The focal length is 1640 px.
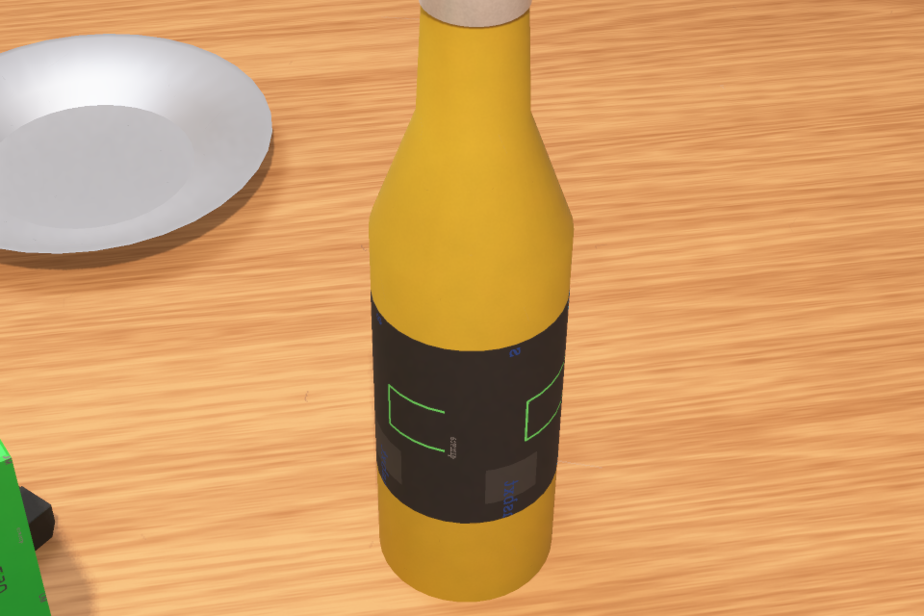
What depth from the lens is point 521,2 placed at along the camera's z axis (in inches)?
16.51

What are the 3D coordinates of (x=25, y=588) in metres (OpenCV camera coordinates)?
(-0.110, 0.070, 0.412)

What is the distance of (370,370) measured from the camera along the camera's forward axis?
24.88 inches

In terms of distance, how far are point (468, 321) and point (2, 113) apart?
36.0 centimetres

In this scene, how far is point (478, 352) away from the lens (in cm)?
47.3

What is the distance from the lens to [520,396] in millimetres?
490

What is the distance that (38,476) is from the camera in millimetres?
589

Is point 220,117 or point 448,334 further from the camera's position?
point 220,117

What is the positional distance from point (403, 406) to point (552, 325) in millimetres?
53

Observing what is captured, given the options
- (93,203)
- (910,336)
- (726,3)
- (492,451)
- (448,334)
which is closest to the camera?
(448,334)

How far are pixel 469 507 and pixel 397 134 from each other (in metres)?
0.273

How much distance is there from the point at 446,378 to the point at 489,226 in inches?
2.12

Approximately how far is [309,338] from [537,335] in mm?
186

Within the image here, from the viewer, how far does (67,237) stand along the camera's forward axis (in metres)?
0.673

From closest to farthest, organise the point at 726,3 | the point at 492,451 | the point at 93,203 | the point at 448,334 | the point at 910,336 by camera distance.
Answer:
the point at 448,334 → the point at 492,451 → the point at 910,336 → the point at 93,203 → the point at 726,3

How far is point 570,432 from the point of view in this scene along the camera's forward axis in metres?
0.608

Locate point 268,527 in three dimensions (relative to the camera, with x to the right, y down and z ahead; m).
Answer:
(-0.068, 0.077, 0.572)

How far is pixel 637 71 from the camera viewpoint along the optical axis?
0.788 metres

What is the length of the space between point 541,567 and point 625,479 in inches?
2.03

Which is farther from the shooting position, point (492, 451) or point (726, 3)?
point (726, 3)

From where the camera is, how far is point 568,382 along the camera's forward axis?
0.628 m

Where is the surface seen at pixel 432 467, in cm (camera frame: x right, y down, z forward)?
(-0.9, 4.9, 50.8)

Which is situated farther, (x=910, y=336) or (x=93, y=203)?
(x=93, y=203)
